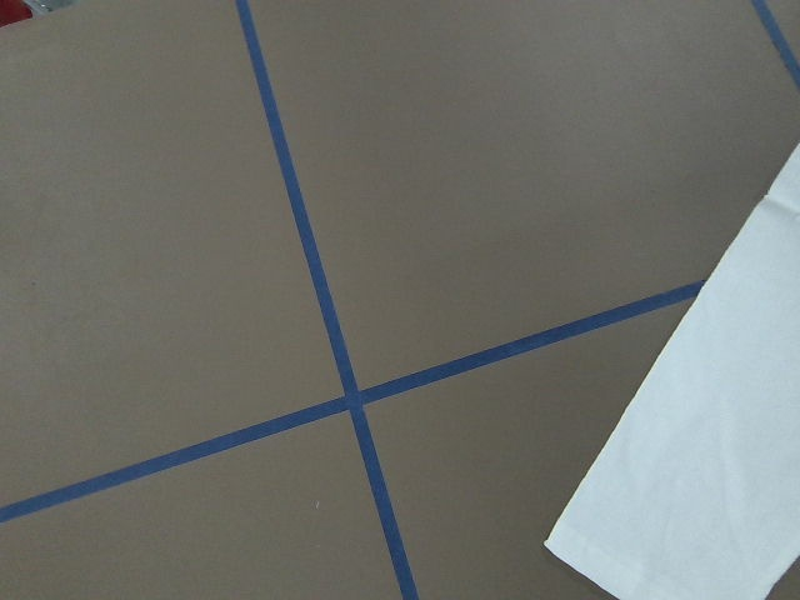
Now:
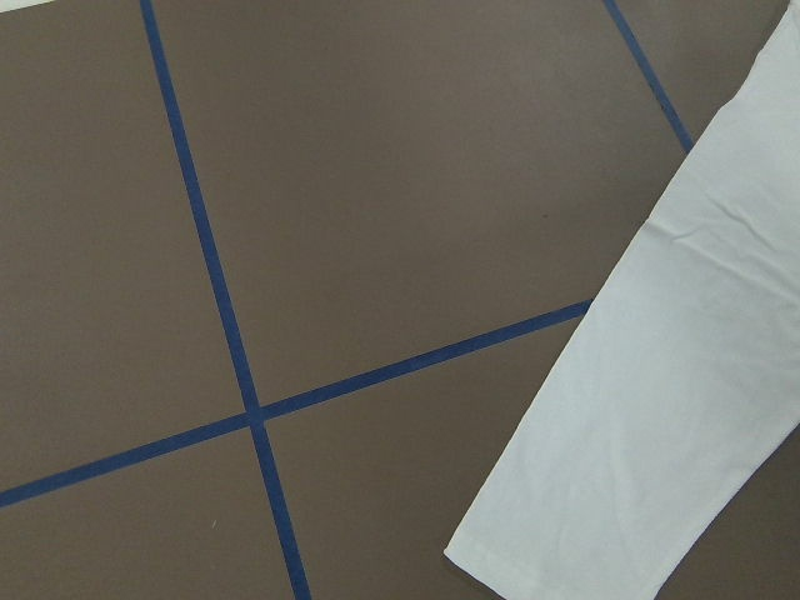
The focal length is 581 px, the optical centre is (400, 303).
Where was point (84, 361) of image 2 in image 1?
[190, 344]
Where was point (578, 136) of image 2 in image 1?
[690, 104]
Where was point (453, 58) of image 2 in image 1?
[552, 21]
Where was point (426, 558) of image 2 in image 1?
[527, 548]
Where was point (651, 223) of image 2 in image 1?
[771, 199]
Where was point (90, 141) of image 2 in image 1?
[185, 125]
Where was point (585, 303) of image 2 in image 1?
[698, 284]
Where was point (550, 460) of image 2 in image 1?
[656, 452]
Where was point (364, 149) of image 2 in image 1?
[458, 124]
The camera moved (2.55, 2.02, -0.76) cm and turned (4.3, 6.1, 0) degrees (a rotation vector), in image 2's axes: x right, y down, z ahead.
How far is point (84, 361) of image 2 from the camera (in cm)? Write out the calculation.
Match in image 1: (190, 344)
Lens distortion: small
Corrected for the turn = (190, 344) rotated by (-4.3, -6.1, 0) degrees = (115, 391)
Shift in x = 115 - 84 = 31 px
Pixels from centre = 115 - 400 = -285 px
Depth = (focal length · move right - pixels from centre · move ahead) / shift = (581 · 2.55 - (-285) · (-0.76)) / 31 = (1481.55 - 216.6) / 31 = 1264.95 / 31 = 40.8 cm
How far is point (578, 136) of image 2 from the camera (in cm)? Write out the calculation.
Match in image 1: (690, 104)
Lens distortion: small
Corrected for the turn = (690, 104) rotated by (-4.3, -6.1, 0) degrees = (611, 159)
Shift in x = 611 - 578 = 33 px
Pixels from centre = 611 - 400 = 211 px
Depth = (focal length · move right - pixels from centre · move ahead) / shift = (581 · 2.55 - 211 · (-0.76)) / 33 = (1481.55 - (-160.36)) / 33 = 1641.91 / 33 = 49.8 cm
